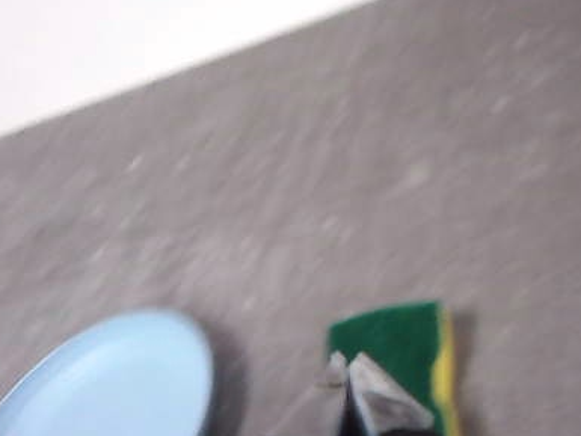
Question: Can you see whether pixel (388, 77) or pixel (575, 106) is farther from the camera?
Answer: Pixel (388, 77) is further.

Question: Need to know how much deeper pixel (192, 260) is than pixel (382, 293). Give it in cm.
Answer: Estimated 13.5 cm.

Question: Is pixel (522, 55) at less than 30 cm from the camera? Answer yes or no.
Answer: no

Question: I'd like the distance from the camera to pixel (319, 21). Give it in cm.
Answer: The camera is 78.2 cm from pixel (319, 21).

